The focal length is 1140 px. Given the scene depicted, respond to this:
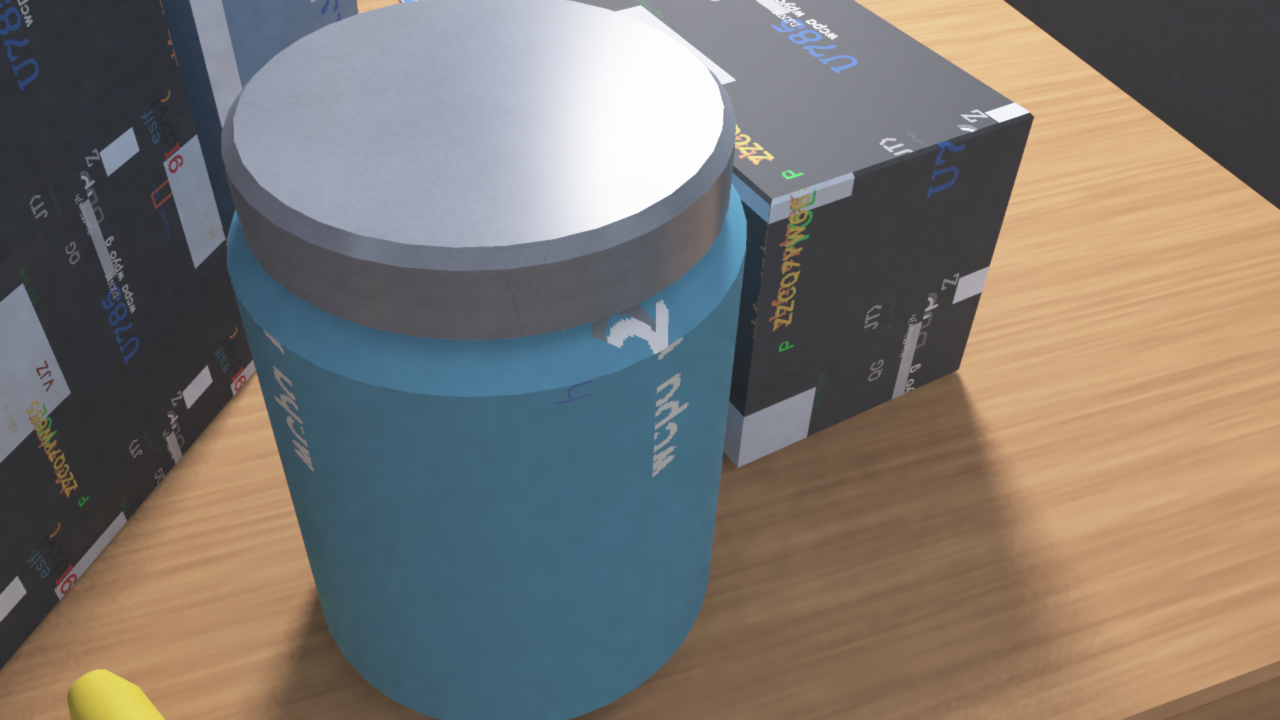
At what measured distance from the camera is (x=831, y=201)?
0.21 meters

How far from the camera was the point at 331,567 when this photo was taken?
0.19 meters

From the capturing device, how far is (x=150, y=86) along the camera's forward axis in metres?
0.21

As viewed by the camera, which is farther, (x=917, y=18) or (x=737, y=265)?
(x=917, y=18)

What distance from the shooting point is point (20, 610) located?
0.21 metres

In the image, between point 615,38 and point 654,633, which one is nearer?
point 615,38

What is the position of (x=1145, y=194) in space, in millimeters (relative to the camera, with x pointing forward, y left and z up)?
(341, -151, 50)

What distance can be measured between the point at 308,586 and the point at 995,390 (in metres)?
0.17

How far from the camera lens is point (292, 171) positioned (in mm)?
147

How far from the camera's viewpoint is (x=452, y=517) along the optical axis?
0.16 metres

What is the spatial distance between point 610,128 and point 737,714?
114 mm

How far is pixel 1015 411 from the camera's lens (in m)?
0.27

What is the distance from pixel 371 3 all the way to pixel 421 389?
0.31 m

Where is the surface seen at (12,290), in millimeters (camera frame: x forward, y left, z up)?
(194, 107, 12)

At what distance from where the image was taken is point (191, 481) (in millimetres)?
249

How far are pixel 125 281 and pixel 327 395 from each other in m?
0.09

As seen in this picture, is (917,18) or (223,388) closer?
(223,388)
